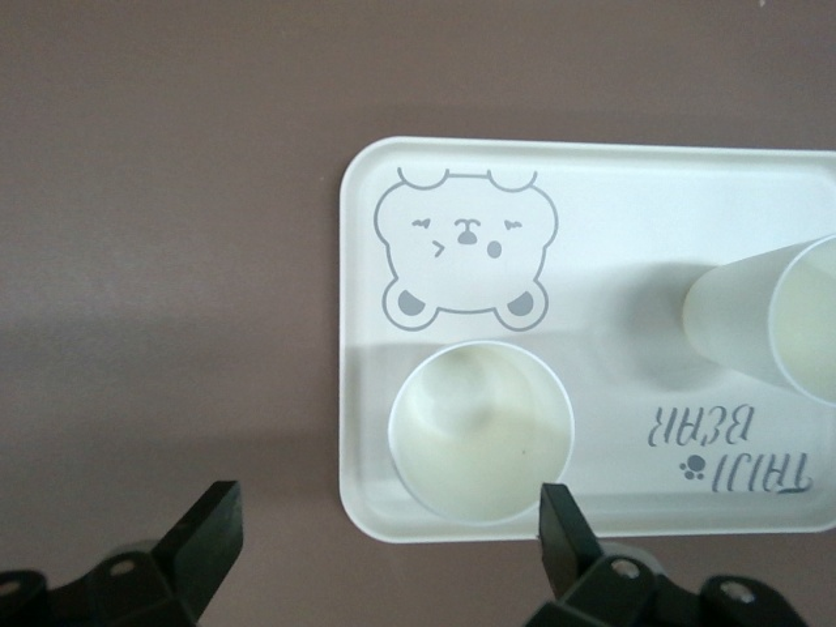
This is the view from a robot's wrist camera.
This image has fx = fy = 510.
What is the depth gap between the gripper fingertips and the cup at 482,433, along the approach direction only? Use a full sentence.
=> Depth-wise, along the approach, the cup at 482,433 lies in front of the fingers by 12.3cm.
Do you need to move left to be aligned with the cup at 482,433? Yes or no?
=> no
